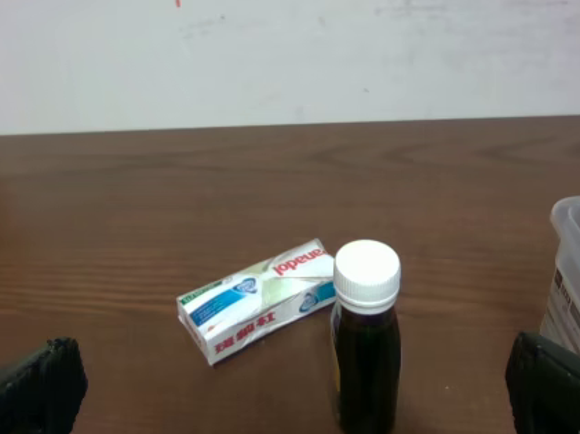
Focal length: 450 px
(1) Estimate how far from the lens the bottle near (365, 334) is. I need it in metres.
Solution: 0.202 m, roughly.
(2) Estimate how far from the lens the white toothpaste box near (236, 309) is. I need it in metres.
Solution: 0.289 m, roughly.
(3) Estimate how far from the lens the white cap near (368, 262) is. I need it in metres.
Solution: 0.199 m, roughly.
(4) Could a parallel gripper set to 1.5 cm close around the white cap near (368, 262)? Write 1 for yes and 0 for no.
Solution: 0
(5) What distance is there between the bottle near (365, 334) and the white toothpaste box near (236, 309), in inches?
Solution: roughly 4.4 in
